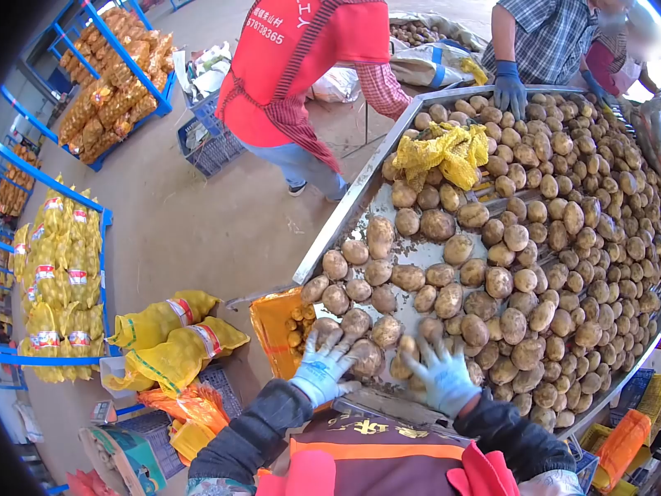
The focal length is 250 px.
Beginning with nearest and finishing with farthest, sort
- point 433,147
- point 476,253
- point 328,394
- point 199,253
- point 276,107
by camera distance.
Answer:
point 328,394
point 433,147
point 476,253
point 276,107
point 199,253

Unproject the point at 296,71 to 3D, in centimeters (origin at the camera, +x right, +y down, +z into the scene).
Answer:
(-9.1, -42.1, 49.6)

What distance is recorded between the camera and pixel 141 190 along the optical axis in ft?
5.339

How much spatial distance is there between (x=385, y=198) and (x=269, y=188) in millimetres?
1052

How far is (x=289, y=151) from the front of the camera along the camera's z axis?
78.1 centimetres

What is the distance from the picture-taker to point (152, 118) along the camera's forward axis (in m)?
1.830

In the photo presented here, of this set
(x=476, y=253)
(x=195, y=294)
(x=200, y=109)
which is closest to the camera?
(x=476, y=253)

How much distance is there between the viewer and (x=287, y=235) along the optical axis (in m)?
1.368

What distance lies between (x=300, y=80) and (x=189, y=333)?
1059 mm

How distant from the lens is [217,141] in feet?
4.408

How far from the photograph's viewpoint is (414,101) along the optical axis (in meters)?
0.559

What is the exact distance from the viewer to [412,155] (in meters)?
0.459

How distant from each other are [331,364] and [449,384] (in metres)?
0.215

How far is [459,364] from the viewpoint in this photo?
38.5cm

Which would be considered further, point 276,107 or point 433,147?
point 276,107

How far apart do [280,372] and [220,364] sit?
91.4 cm

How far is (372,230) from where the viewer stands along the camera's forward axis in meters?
0.510

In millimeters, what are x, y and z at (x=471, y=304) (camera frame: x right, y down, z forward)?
(282, 114, 446)

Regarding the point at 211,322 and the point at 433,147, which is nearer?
the point at 433,147

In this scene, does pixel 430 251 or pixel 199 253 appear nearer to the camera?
pixel 430 251

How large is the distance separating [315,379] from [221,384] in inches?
42.00

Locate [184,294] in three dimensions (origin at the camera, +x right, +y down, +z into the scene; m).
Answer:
(-0.802, 0.246, 1.199)

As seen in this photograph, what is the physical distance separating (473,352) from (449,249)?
0.219m
